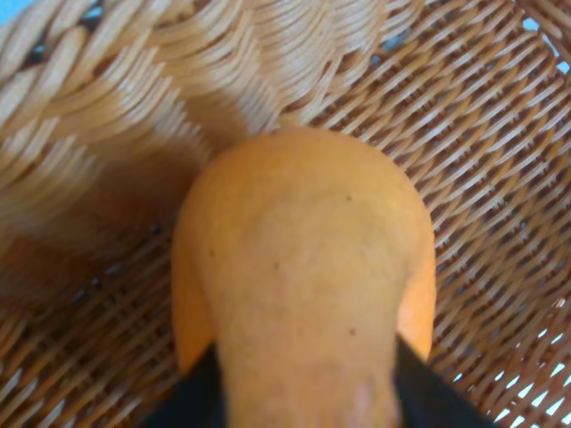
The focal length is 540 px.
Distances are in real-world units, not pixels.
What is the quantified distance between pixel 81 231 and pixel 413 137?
105mm

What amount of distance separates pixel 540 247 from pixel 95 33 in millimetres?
161

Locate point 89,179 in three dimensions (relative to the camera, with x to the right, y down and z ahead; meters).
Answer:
(-0.042, -0.008, 0.115)

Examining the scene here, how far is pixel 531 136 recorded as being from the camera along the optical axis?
0.606 ft

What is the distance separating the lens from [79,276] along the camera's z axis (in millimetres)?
148

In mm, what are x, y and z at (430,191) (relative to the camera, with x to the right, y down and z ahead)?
(46, -8, 177)

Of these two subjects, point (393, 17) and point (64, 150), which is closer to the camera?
point (64, 150)

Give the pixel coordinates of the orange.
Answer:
(303,268)

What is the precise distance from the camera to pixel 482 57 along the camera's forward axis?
18.1 centimetres

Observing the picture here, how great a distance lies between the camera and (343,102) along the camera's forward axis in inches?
6.72

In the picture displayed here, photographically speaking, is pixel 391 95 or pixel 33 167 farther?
pixel 391 95

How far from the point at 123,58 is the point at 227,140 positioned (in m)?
0.051

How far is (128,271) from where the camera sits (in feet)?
0.514

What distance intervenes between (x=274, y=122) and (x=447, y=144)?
0.061 metres

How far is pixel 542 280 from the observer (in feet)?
0.618

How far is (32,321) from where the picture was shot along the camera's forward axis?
15.1cm

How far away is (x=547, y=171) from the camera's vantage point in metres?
0.188
